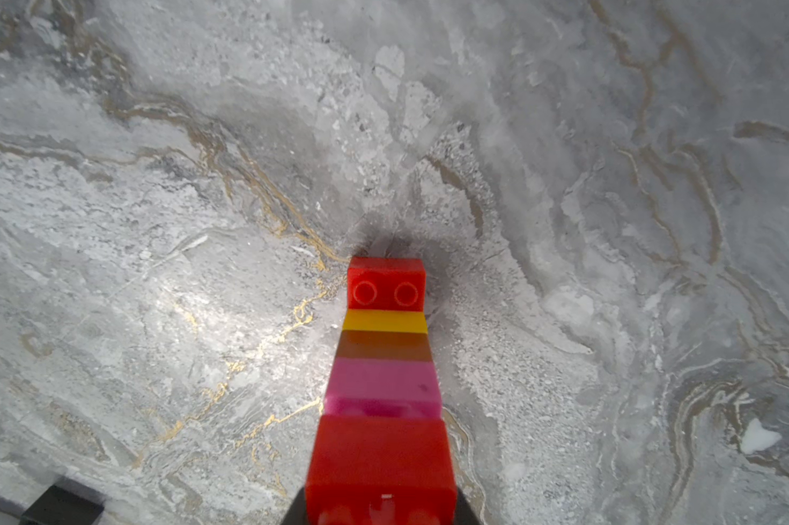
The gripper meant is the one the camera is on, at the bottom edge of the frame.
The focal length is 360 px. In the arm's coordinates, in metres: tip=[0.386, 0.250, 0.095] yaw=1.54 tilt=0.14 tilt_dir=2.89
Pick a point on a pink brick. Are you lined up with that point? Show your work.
Pink brick: pixel (374, 386)
Spot straight below the gripper: (385, 508)
Error right in the picture ≈ -0.003 m
Error up in the picture ≈ 0.023 m
Picture right, in the arm's axes = (cos(yaw), sin(yaw)) = (cos(1.54), sin(1.54)) = (0.031, 1.000)
Picture up, in the arm's axes = (-sin(yaw), cos(yaw)) = (-1.000, 0.031)
Move = error right × picture right + error up × picture up = -0.003 × (0.031, 1.000) + 0.023 × (-1.000, 0.031) = (-0.023, -0.002) m
New position = tip + move = (0.386, 0.250) + (-0.023, -0.002) = (0.363, 0.248) m
Distance to move = √((-0.023)² + (-0.002)²) = 0.023 m
Lined up (within 0.02 m)? 0.023 ≥ 0.02, so no
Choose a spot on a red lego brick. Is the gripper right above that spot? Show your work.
Red lego brick: pixel (385, 281)
Spot straight below the gripper: (385, 508)
Error right in the picture ≈ 0.002 m
Error up in the picture ≈ 0.041 m
Picture right, in the arm's axes = (cos(yaw), sin(yaw)) = (cos(1.54), sin(1.54)) = (0.031, 1.000)
Picture up, in the arm's axes = (-sin(yaw), cos(yaw)) = (-1.000, 0.031)
Move = error right × picture right + error up × picture up = 0.002 × (0.031, 1.000) + 0.041 × (-1.000, 0.031) = (-0.041, 0.003) m
New position = tip + move = (0.386, 0.250) + (-0.041, 0.003) = (0.345, 0.253) m
Distance to move = √((-0.041)² + 0.003²) = 0.041 m
Lined up (within 0.02 m)? 0.041 ≥ 0.02, so no
